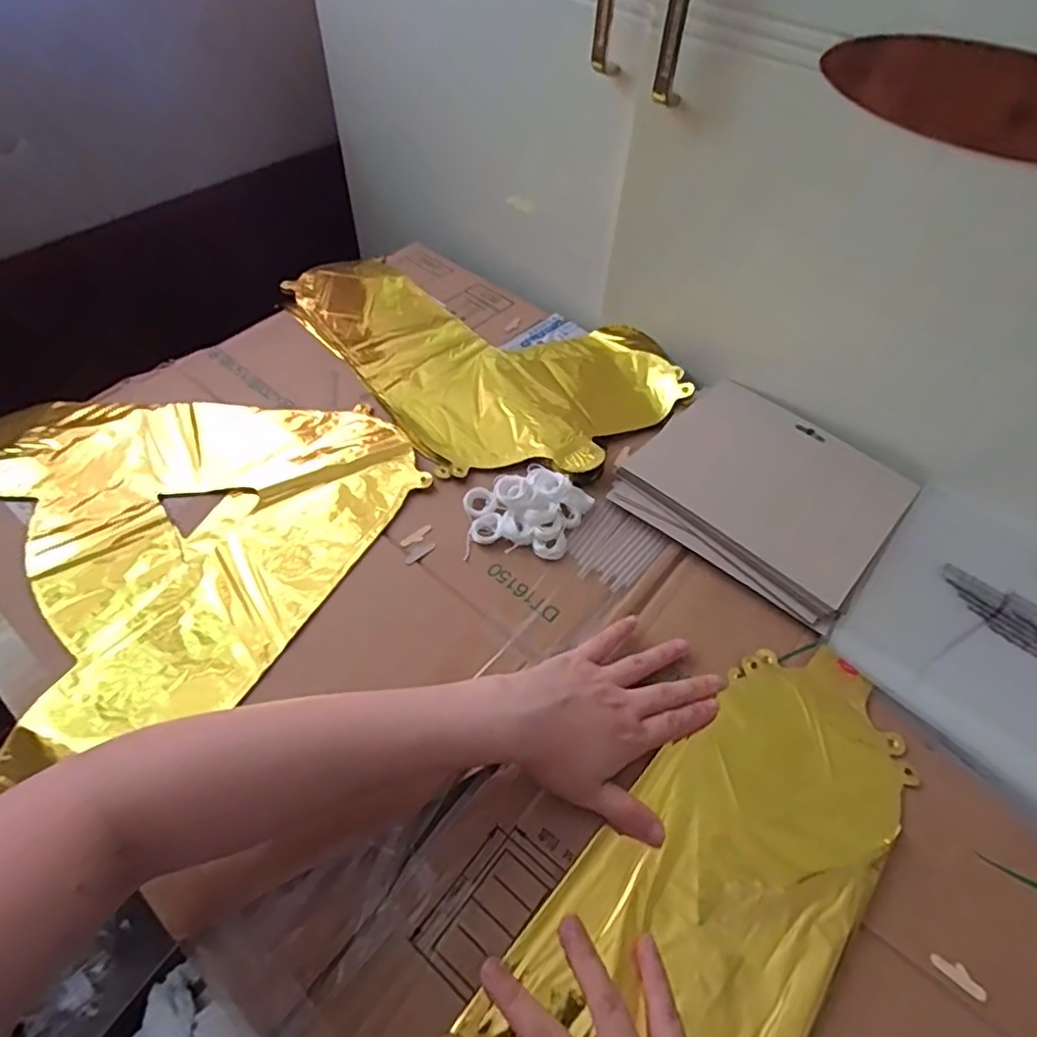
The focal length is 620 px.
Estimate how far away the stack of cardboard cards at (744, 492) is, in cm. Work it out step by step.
Endpoints: (662, 428), (873, 562)
Actual size: about 20.8 cm
Size in the image = sqrt((873 - 662)^2 + (562 - 428)^2) = 250 px
Distance from the camera = focal length * actual size / size in the image = 620 * 20.8 / 250 = 51.6 cm
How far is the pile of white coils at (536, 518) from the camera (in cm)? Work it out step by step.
Endpoints: (462, 503), (594, 503)
Actual size: about 10.5 cm
Size in the image = 594 - 462 = 132 px
Distance from the camera = focal length * actual size / size in the image = 620 * 10.5 / 132 = 49.3 cm
